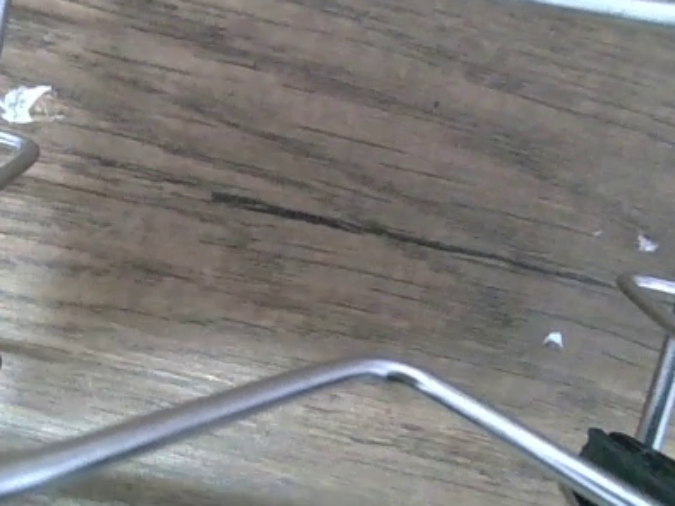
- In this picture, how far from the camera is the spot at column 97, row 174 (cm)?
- 11.6cm
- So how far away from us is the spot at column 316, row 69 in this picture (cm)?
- 12.0cm
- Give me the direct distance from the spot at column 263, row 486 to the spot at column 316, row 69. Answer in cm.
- 7.9cm
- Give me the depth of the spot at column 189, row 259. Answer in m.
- 0.121m
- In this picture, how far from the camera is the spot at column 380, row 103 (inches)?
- 4.8in
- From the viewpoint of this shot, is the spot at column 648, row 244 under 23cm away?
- Yes
